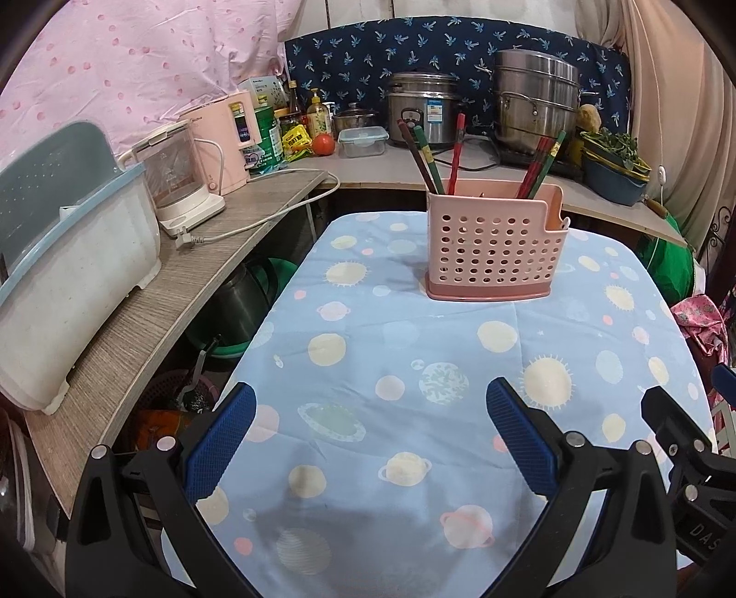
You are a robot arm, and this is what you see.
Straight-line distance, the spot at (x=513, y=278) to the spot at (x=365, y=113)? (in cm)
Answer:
90.8 cm
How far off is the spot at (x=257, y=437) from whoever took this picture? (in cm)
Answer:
24.9 cm
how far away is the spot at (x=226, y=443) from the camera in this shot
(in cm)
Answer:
8.0 cm
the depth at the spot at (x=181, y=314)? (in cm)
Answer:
29.6 cm
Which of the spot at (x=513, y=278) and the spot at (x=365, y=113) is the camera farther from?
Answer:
The spot at (x=365, y=113)
